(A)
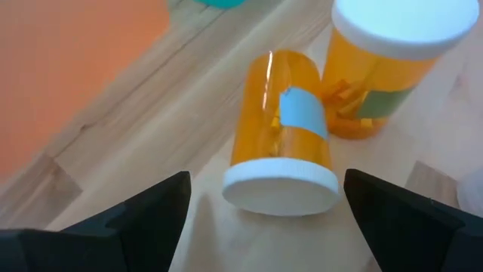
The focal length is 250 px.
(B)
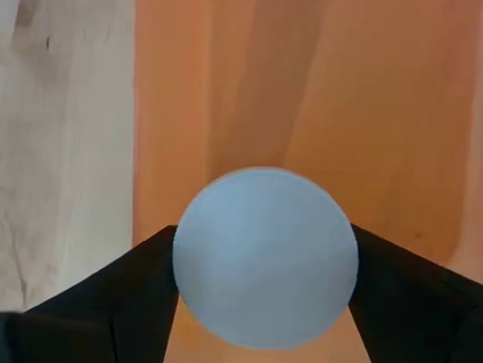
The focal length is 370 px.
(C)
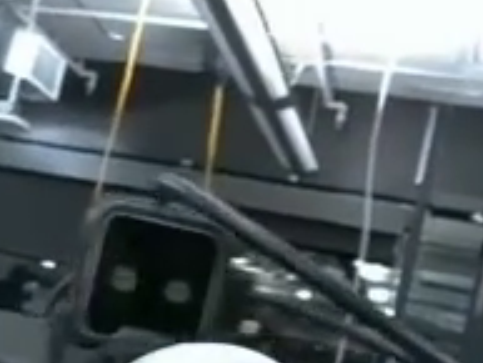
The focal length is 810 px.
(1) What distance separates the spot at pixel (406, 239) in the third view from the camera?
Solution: 182 in.
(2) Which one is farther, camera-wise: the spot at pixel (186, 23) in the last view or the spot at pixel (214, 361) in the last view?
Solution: The spot at pixel (186, 23) in the last view.
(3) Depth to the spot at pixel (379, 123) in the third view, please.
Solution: 191 in.
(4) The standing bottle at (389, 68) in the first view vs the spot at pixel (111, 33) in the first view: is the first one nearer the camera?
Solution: Yes.
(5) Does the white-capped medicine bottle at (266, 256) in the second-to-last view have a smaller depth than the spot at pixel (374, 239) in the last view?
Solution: Yes.
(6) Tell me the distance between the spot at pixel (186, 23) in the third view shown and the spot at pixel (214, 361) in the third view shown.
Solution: 184 in.
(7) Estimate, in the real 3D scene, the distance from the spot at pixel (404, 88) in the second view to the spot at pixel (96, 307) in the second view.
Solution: 6 in.
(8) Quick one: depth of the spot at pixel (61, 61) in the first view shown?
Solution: 7 in.
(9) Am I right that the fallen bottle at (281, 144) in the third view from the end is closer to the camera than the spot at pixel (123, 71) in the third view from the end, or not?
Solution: Yes.
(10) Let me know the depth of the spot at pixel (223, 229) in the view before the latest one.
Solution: 3 in.
